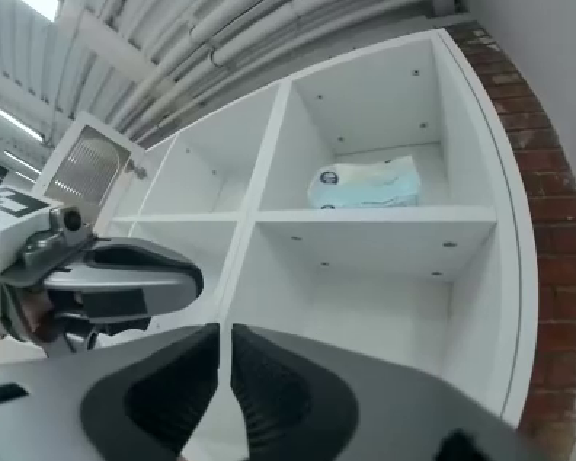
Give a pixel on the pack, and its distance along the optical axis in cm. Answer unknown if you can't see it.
(364, 183), 26.7 centimeters

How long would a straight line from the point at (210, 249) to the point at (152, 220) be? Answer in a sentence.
They're about 18.8 centimeters apart.

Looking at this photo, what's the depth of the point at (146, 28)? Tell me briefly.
96.7 centimeters or so.

